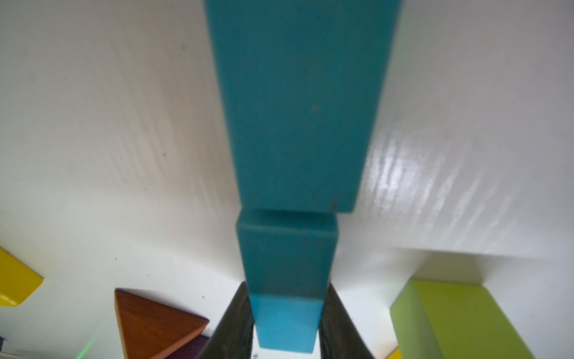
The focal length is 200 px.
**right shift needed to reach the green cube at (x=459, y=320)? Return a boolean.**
True

